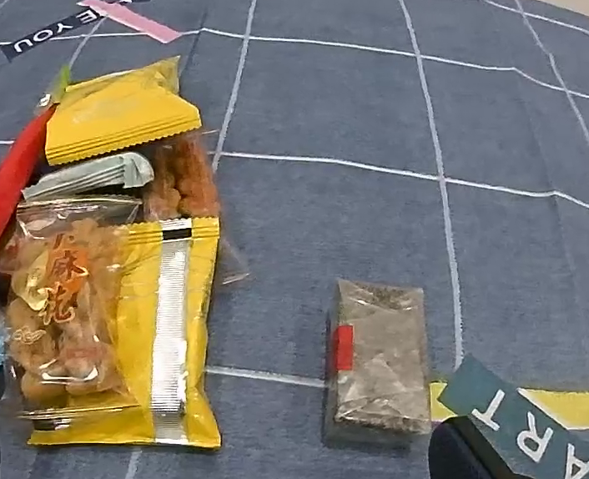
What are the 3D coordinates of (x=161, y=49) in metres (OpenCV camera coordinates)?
(-0.091, -0.137, 0.343)

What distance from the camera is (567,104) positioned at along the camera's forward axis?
1.106ft

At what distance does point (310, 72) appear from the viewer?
0.332 meters

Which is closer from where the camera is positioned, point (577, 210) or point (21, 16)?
point (577, 210)

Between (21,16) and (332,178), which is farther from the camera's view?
(21,16)

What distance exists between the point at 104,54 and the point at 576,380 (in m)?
0.357

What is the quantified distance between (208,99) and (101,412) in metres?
0.208

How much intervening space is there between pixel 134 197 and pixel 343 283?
0.097m

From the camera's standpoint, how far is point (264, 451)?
7.20 inches

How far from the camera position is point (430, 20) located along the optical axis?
0.390 meters

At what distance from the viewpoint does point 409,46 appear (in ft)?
1.183

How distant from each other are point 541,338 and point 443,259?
62 mm

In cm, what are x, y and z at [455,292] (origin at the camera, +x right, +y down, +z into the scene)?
(7.6, 2.4, 23.2)

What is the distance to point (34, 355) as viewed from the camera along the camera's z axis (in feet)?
0.528

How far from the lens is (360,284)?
0.201m

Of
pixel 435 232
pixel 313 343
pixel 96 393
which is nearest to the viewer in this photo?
pixel 96 393

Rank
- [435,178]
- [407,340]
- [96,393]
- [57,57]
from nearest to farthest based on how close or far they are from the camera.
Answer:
[96,393], [407,340], [435,178], [57,57]

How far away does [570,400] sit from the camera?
0.201 meters

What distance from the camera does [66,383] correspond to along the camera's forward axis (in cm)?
16.0

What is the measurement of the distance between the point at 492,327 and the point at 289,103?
177mm

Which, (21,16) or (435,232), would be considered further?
(21,16)

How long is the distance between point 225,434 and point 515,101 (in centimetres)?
28.9

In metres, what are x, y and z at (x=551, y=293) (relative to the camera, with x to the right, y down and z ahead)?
(0.130, 0.024, 0.236)
